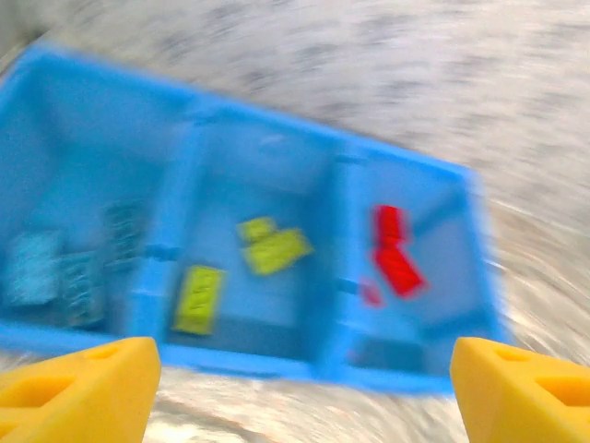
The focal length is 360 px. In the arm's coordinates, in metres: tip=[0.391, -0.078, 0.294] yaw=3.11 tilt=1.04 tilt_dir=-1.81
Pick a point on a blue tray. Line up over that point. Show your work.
Blue tray: at (99, 136)
Where the gripper would land: (202, 420)
Gap right in the image ≈ -0.149 m
Gap up in the image ≈ 0.263 m
Image right, in the arm's axes = (cos(yaw), sin(yaw)) = (cos(3.11), sin(3.11)) = (-1.000, 0.032)
Image up, in the arm's axes = (-sin(yaw), cos(yaw)) = (-0.032, -1.000)
Move = gap right × image right + gap up × image up = -0.149 × (-1.000, 0.032) + 0.263 × (-0.032, -1.000) = (0.141, -0.268) m
Target = tip + move = (0.391, -0.078) + (0.141, -0.268) = (0.532, -0.346) m
Length of the move = √(0.141² + (-0.268)²) = 0.303 m
Lined up before moving (within 0.02 m)? 0.303 ≥ 0.02, so no
